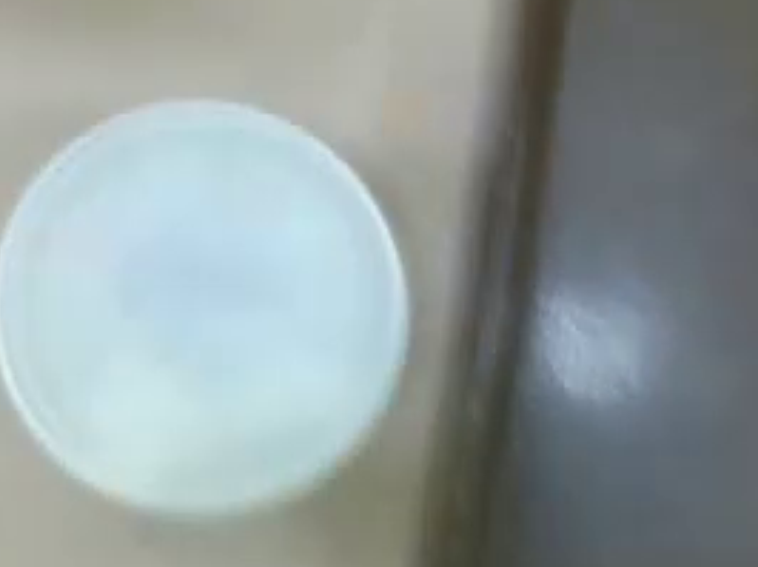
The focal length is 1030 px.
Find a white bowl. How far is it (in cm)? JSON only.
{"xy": [198, 280], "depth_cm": 31.8}
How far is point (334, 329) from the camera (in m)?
0.32
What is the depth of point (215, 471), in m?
0.33
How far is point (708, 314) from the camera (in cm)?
31.8
